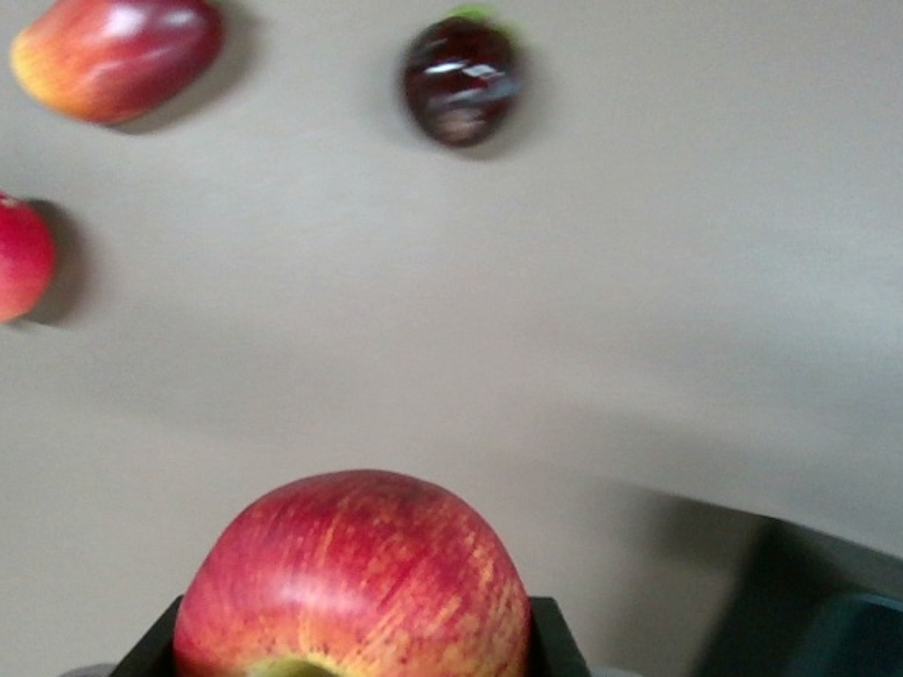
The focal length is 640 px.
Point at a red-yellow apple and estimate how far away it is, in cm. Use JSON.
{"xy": [354, 620], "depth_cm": 11.4}
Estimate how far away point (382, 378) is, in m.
0.382
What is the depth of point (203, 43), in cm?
32.4
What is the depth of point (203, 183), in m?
0.376
